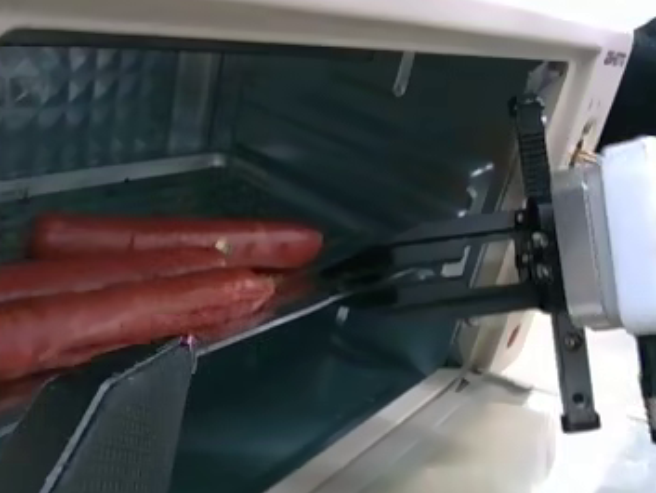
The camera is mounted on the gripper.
How far off is the point at (x=144, y=287) from whoever took this picture?
[A] 26 centimeters [B] 102 centimeters [C] 13 centimeters [D] 51 centimeters
A
Hey, which is nearer the camera, the point at (x=82, y=438) or the point at (x=426, y=410)?
[A] the point at (x=426, y=410) [B] the point at (x=82, y=438)
B
Depth check: which is nearer the camera, the point at (x=118, y=406) or the point at (x=80, y=302)?
[A] the point at (x=118, y=406) [B] the point at (x=80, y=302)
A
Find the depth of the point at (x=545, y=266).
[A] 25 centimeters [B] 46 centimeters
A
Guess how far the point at (x=517, y=43) is from the lens.
[A] 12 centimeters [B] 6 centimeters [C] 25 centimeters
C
Estimate the true distance between the point at (x=517, y=43) and the point at (x=80, y=302).
[A] 17 centimeters [B] 47 centimeters [C] 28 centimeters
A
